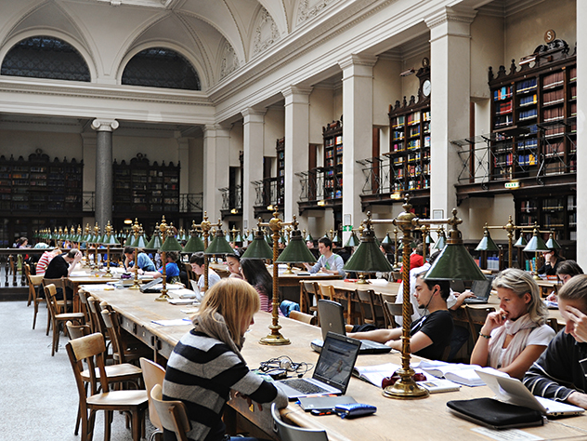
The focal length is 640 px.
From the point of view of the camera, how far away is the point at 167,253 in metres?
9.14

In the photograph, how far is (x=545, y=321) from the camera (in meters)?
3.12

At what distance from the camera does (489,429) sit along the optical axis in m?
2.10

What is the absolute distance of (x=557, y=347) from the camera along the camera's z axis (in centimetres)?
261

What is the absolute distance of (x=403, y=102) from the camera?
13916mm

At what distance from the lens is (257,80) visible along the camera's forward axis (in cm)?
1808

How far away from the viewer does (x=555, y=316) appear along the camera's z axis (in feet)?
15.4

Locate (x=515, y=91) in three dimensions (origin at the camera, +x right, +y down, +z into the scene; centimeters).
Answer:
(374, -217, 1072)

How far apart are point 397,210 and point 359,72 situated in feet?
10.4

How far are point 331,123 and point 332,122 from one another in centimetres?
12

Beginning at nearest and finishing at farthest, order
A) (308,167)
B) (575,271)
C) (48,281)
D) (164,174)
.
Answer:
(575,271) < (48,281) < (308,167) < (164,174)

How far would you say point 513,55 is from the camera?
11.3 m

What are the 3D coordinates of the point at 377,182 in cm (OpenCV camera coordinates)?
(178, -80, 1356)

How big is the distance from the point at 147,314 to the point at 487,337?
2877 mm

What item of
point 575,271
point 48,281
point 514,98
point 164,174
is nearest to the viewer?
point 575,271

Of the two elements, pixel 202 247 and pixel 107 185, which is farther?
pixel 107 185

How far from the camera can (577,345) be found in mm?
2526

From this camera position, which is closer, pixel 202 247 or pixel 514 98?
pixel 202 247

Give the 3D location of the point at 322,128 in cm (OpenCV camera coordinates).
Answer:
(76, -238, 1670)

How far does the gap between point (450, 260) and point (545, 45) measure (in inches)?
362

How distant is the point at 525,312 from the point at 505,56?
31.2 feet

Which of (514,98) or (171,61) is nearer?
(514,98)

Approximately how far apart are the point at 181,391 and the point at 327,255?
768 centimetres
